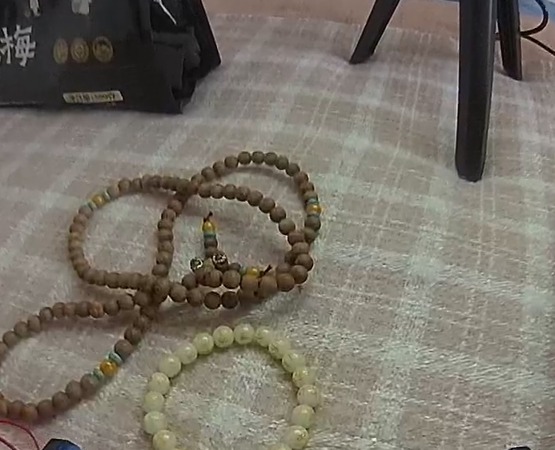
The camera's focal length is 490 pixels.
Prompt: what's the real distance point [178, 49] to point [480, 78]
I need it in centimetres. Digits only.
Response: 17.1

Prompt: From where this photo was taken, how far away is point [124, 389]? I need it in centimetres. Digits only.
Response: 16.0

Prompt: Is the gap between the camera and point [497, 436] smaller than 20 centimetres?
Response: yes

